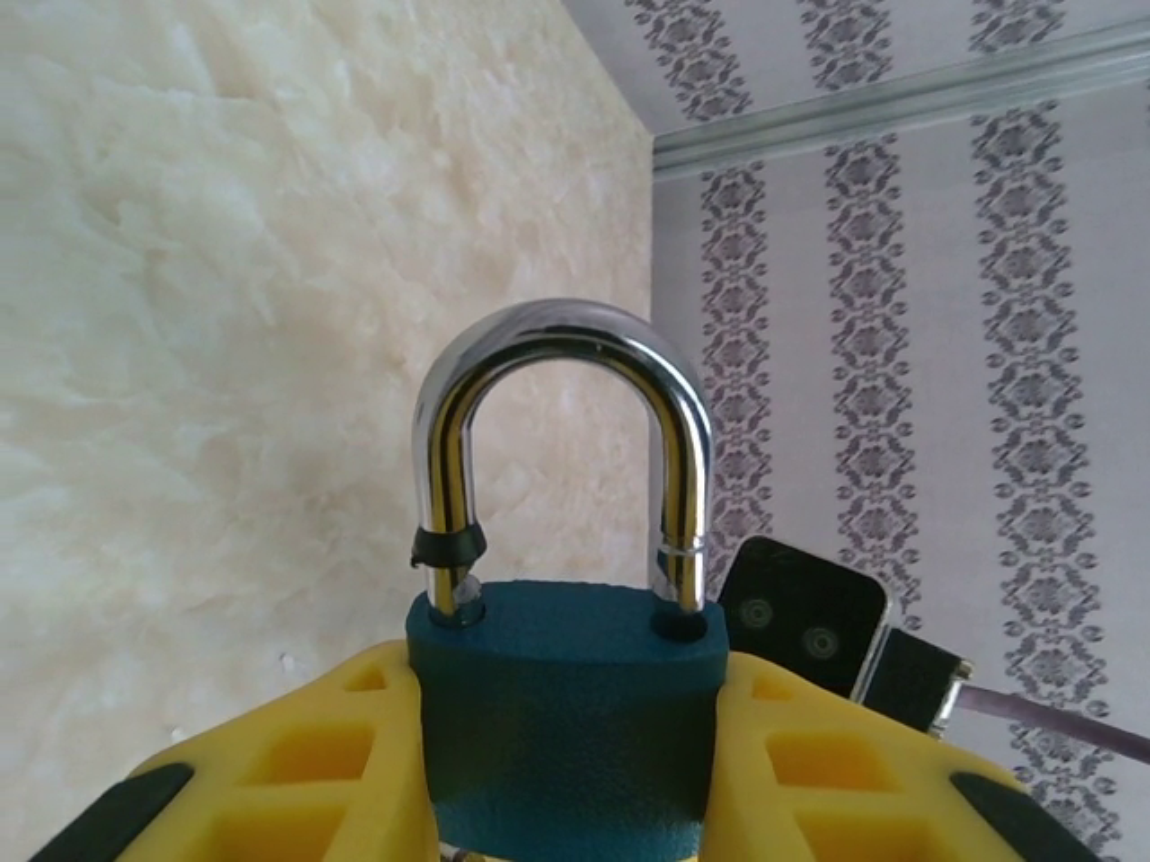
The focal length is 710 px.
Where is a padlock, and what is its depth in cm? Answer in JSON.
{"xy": [568, 692], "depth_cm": 7.4}
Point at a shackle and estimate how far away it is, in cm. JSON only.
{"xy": [529, 333], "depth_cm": 6.9}
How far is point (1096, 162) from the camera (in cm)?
62.6
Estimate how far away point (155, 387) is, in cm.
24.9
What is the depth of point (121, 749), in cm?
23.1
